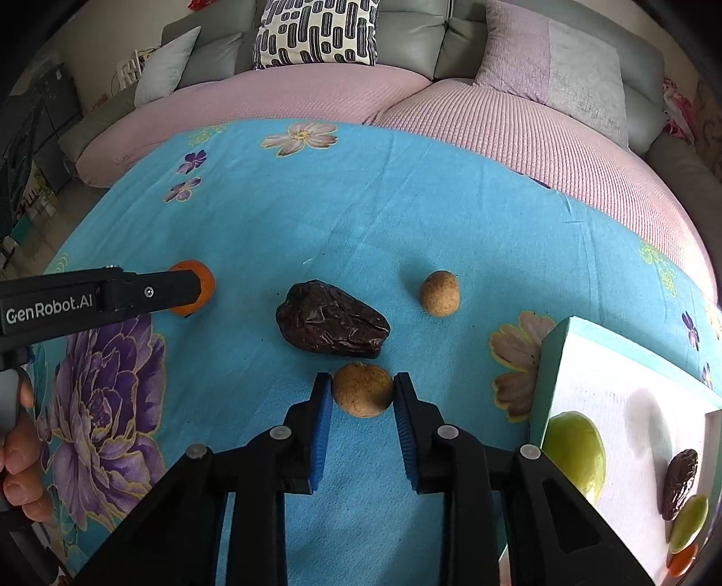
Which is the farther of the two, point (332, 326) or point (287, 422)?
point (332, 326)

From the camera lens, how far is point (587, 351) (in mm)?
118

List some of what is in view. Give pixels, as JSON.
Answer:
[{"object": "white tray", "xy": [632, 406]}]

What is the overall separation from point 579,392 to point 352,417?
129mm

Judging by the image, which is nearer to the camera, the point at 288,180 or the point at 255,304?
the point at 255,304

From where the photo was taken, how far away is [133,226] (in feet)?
0.661

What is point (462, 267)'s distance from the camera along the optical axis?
164mm

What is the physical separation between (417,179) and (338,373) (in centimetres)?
17.2

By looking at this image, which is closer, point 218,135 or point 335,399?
point 335,399

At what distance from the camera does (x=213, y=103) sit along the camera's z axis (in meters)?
0.414

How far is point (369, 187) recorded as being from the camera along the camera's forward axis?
0.667 ft

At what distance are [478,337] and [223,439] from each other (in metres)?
0.145

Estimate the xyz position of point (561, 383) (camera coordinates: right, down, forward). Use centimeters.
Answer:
(11.1, 4.0, 11.9)

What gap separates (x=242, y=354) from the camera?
14.0 cm

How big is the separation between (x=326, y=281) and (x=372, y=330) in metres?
0.050

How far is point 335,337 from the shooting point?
4.84 inches

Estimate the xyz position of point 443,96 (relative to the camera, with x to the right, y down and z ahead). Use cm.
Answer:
(14.6, -37.4, 36.0)

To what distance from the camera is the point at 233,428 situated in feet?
0.390
